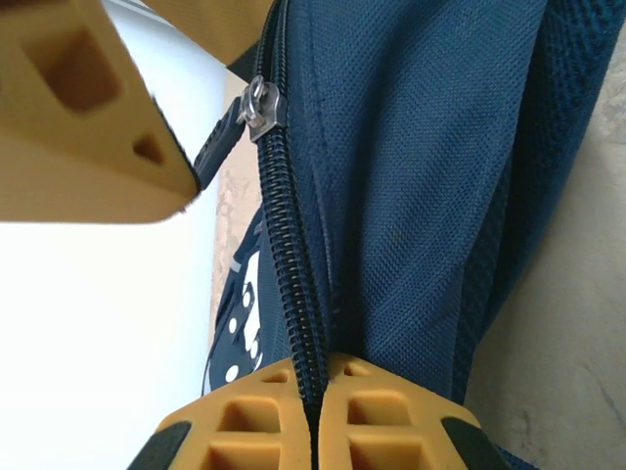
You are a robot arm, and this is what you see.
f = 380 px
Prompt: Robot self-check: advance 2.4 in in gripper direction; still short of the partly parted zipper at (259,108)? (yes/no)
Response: No.

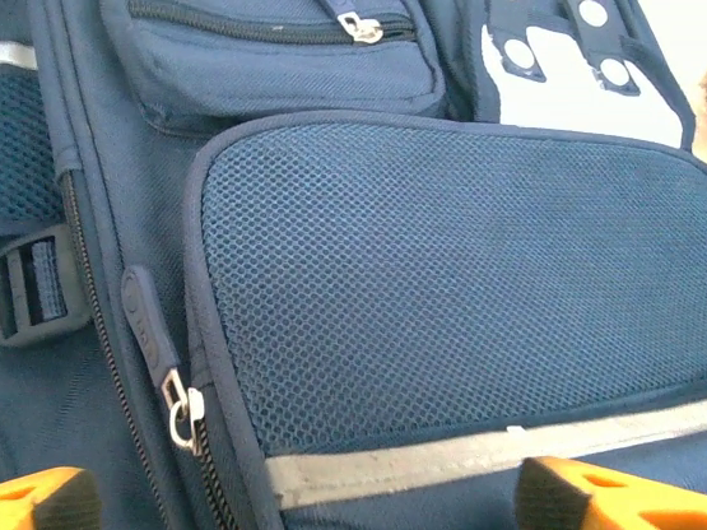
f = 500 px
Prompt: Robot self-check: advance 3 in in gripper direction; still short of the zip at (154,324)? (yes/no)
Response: No.

